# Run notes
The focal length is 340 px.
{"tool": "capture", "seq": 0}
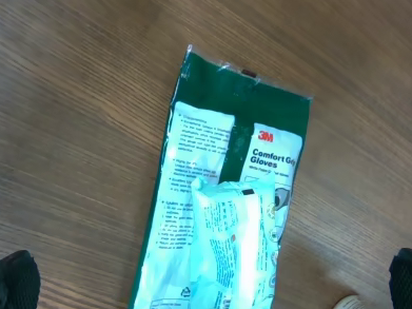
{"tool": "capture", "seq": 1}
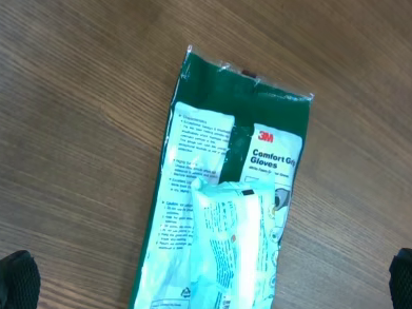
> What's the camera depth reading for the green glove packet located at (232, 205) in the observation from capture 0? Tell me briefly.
It's roughly 25.5 centimeters from the lens.
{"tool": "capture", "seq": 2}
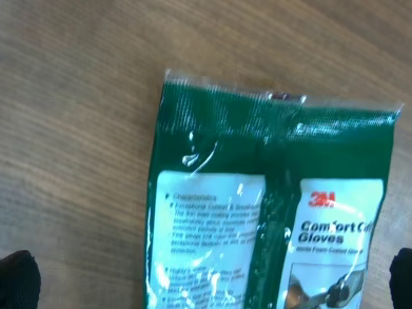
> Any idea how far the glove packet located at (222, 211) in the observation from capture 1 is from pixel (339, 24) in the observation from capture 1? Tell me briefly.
roughly 23.0 centimeters
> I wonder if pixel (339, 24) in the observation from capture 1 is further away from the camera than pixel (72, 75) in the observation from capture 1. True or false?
True.
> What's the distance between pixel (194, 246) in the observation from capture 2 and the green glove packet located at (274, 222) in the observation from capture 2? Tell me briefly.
4.2 centimeters
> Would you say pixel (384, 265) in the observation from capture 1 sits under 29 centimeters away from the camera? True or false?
False.
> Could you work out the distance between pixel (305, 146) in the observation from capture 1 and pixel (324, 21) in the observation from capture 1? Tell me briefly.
That's roughly 12.5 centimeters.
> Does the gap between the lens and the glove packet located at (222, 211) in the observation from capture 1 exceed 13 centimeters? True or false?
True.
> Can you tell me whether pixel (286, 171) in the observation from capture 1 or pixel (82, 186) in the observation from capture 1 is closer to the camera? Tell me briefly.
Pixel (82, 186) in the observation from capture 1 is nearer the lens.
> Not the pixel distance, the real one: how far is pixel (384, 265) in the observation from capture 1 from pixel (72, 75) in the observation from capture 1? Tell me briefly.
Somewhere around 37.3 centimeters.
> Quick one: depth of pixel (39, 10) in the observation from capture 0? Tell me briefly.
Maybe 24.1 centimeters.
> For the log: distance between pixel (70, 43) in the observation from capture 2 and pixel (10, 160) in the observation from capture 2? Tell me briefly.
Around 5.7 centimeters, point to point.
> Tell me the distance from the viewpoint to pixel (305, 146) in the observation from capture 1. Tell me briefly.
It's about 33.1 centimeters away.
